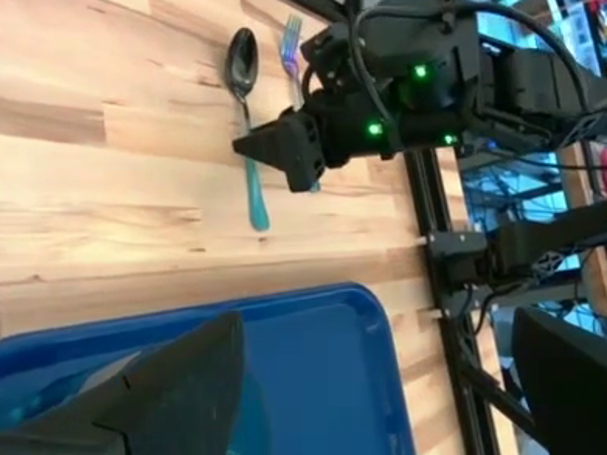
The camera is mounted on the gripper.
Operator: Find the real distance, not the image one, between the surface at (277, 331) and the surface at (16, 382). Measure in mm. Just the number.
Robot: 228
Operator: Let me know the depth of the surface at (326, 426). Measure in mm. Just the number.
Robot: 502
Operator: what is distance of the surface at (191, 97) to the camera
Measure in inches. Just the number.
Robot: 18.7
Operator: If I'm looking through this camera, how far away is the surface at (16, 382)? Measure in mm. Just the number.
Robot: 311
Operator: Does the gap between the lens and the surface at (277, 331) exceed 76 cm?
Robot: No.
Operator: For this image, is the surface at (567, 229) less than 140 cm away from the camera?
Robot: Yes.
